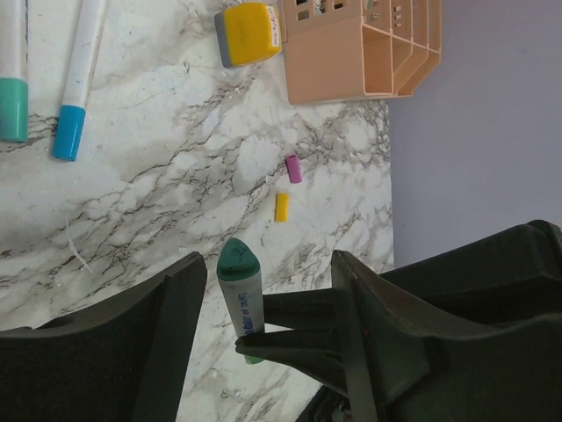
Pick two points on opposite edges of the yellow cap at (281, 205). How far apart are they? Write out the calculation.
Physical size ≈ 3.0 cm
Edge pixels: (281, 222), (282, 194)
Size in the image = sqrt((282 - 281)^2 + (222 - 194)^2) = 28 px
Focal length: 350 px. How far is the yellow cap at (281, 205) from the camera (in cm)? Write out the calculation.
Depth = focal length * physical size / size in the image = 350 * 3.0 / 28 = 37.5 cm
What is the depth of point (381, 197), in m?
0.628
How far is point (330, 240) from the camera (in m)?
0.480
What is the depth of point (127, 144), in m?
0.232
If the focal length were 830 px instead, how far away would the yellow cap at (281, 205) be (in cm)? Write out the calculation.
Depth = focal length * physical size / size in the image = 830 * 3.0 / 28 = 88.9 cm
